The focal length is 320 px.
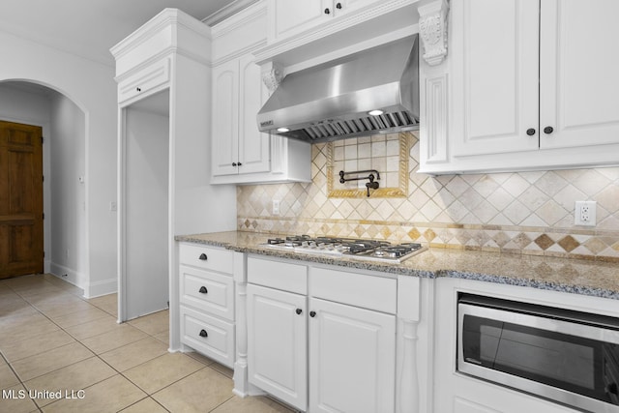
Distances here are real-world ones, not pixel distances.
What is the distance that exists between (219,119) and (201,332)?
1688 mm

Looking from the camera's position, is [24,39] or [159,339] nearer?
[159,339]

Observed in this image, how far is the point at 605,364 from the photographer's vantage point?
105 centimetres

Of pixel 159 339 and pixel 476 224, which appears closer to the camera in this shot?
pixel 476 224

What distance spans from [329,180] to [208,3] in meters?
2.01

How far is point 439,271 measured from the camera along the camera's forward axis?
131 cm

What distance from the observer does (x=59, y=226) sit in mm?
4945

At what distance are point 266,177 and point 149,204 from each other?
1.60m

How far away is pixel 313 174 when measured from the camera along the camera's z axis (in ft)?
8.14

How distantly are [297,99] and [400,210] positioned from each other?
0.96 meters

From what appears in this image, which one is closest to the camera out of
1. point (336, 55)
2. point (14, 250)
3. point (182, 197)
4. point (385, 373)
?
point (385, 373)

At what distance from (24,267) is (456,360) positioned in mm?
6155

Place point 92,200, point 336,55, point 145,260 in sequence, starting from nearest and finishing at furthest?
point 336,55
point 145,260
point 92,200

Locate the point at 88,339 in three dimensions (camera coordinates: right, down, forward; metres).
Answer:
(-1.91, 1.14, 2.76)

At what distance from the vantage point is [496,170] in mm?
1618

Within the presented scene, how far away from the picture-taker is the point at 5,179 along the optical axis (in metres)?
4.67

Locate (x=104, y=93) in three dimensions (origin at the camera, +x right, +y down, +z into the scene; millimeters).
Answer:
(-2629, -1454, 4109)

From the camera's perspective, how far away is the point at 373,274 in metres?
1.44

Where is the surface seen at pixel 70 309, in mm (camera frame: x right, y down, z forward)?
(-2603, 1125, 3477)

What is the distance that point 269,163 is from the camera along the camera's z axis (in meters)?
2.37

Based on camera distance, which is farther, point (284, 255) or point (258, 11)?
point (258, 11)

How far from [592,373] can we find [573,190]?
0.88m

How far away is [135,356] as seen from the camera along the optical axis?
8.10 ft
